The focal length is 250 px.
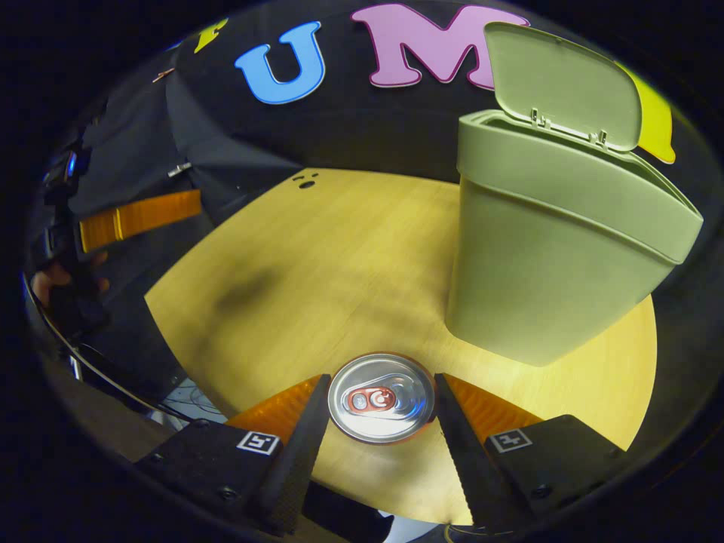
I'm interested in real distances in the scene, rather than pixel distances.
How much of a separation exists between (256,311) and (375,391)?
321 millimetres

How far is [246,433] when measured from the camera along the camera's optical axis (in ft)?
0.213

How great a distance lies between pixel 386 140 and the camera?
54.6 centimetres

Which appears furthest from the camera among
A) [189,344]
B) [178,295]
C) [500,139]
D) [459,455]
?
[178,295]

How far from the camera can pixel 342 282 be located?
397 mm

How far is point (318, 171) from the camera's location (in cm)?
78.9

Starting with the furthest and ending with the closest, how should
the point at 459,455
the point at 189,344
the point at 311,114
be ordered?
the point at 311,114 > the point at 189,344 > the point at 459,455

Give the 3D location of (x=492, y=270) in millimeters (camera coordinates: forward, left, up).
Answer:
(179, -107, 2)

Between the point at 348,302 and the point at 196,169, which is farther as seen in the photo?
the point at 196,169

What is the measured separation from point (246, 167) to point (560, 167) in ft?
3.183

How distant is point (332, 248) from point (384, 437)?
1.306 feet

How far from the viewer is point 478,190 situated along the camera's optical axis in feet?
0.463

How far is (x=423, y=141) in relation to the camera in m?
0.496

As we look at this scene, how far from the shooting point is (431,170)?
1.915ft

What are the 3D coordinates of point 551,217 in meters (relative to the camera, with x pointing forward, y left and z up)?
(0.113, -0.117, 0.040)

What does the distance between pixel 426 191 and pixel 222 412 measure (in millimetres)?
675

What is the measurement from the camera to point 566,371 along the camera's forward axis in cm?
20.6

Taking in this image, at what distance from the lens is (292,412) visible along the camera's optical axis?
9.6 cm

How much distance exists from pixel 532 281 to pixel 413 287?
21.5 cm

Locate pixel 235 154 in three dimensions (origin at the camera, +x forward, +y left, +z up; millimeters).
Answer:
(732, 492, 505)

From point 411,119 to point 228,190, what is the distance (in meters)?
0.736

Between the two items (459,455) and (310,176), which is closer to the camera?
(459,455)

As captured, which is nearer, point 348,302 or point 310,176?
point 348,302
